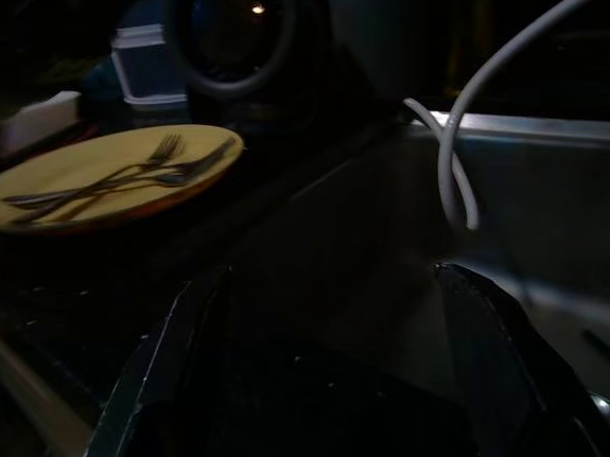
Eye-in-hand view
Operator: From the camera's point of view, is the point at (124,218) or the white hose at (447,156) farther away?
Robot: the white hose at (447,156)
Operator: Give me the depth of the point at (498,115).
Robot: about 44.8 centimeters
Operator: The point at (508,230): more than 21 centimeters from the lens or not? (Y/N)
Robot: Y
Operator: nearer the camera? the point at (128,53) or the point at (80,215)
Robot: the point at (80,215)
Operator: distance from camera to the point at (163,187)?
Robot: about 33.2 centimeters
